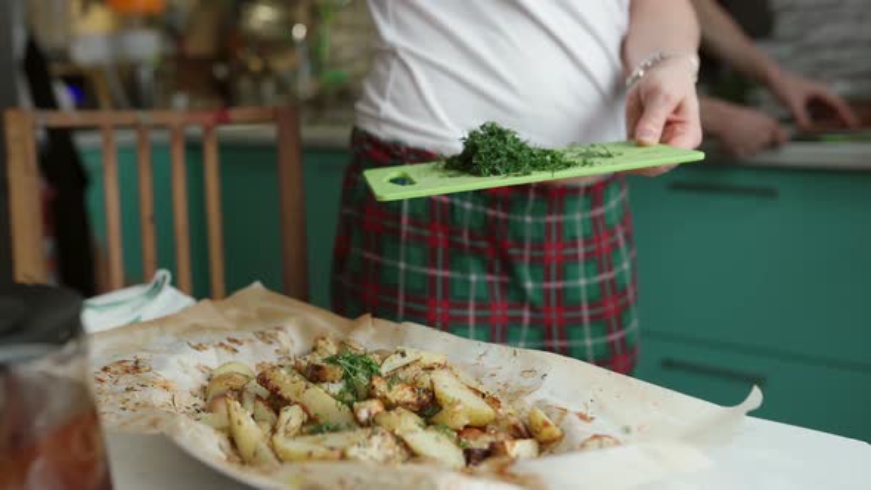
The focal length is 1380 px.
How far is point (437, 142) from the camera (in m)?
1.413
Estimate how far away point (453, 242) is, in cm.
146.1
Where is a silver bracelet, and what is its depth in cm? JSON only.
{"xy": [656, 62], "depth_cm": 137.8}
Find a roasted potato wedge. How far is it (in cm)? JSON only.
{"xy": [343, 446], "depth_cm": 95.8}
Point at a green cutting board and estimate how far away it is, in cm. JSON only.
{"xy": [461, 183], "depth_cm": 111.5}
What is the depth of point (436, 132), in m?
1.413
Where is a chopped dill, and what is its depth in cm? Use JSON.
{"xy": [517, 154], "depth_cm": 118.1}
